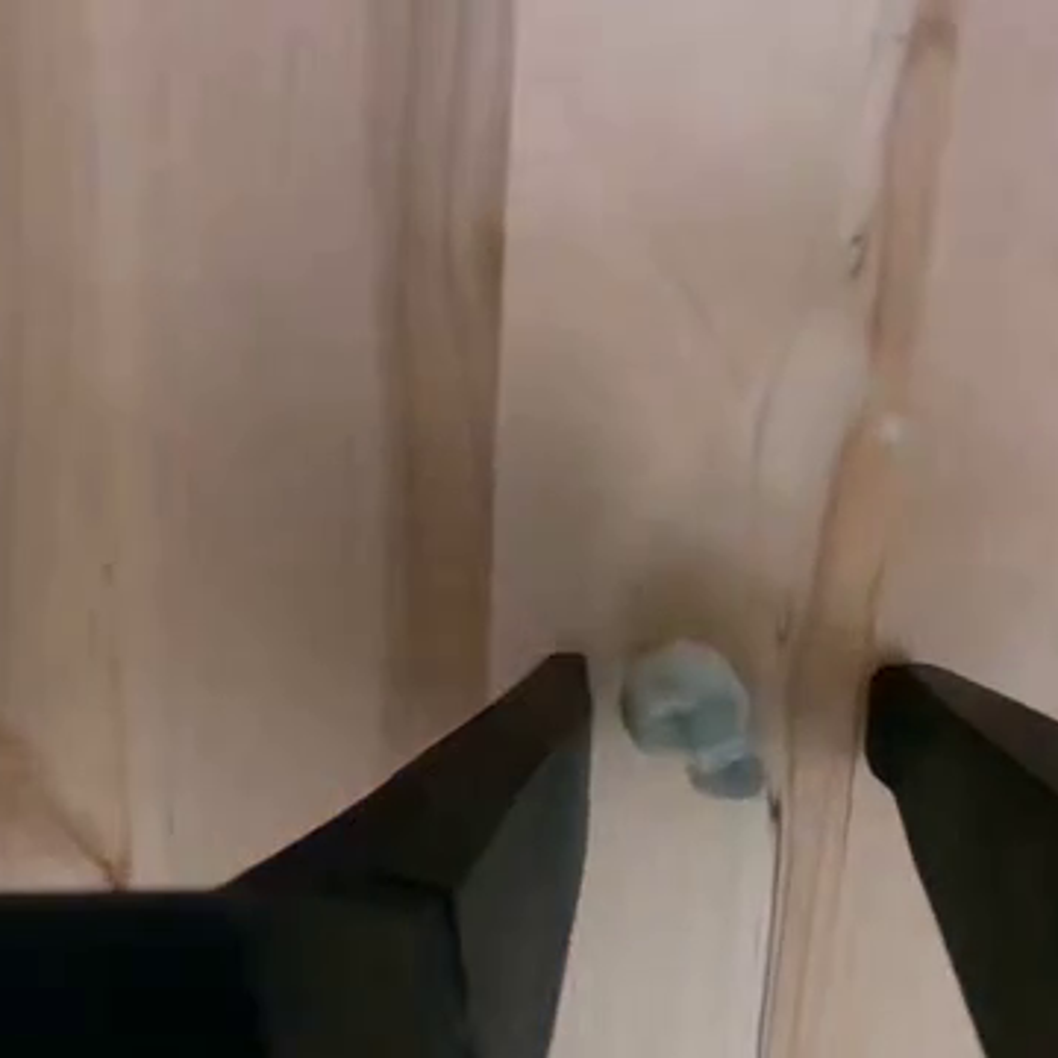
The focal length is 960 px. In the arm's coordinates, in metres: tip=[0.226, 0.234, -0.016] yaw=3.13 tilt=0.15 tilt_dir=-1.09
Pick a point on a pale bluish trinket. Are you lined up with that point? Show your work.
Pale bluish trinket: pixel (692, 715)
Spot straight below the gripper: (760, 689)
Gap right in the picture ~ -0.007 m
Gap up in the picture ~ 0.001 m
Picture right, in the arm's axes = (cos(yaw), sin(yaw)) = (cos(3.13), sin(3.13)) = (-1.000, 0.012)
Picture up, in the arm's axes = (-sin(yaw), cos(yaw)) = (-0.012, -1.000)
Move = gap right * picture right + gap up * picture up = -0.007 * (-1.000, 0.012) + 0.001 * (-0.012, -1.000) = (0.007, -0.001) m
New position = tip + move = (0.226, 0.234) + (0.007, -0.001) = (0.233, 0.233) m
Distance to move = sqrt(0.007**2 + (-0.001)**2) = 0.007 m
Lined up (within 0.02 m)? 0.007 < 0.02, so yes
